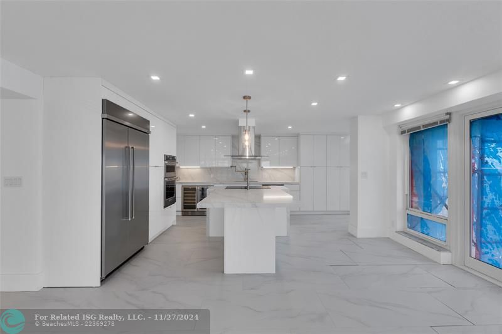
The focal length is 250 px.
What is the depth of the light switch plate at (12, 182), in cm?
271.3
